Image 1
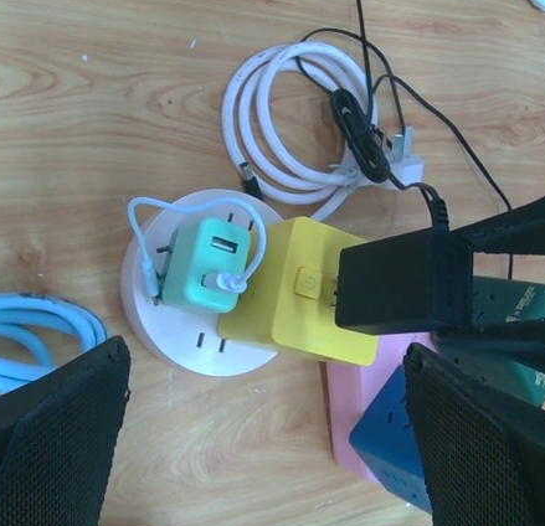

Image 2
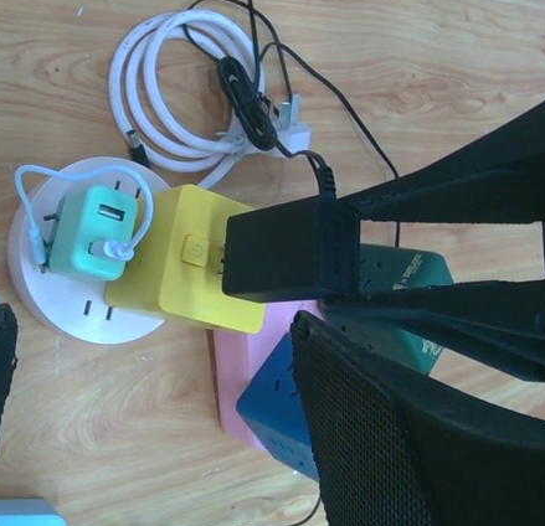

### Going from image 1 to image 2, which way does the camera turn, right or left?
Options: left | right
right

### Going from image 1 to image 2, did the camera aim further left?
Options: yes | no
no

